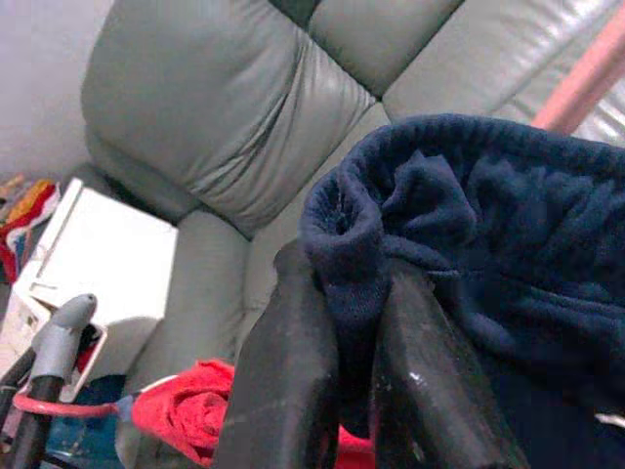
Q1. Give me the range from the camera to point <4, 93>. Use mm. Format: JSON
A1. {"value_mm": 985}

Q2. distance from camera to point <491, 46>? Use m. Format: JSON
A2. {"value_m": 0.591}

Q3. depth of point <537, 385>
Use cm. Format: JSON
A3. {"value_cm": 10.2}

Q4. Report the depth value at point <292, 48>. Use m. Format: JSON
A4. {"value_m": 0.814}

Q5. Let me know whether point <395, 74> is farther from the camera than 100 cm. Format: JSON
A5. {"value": false}

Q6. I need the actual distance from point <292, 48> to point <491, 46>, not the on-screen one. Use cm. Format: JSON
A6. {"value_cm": 39.9}

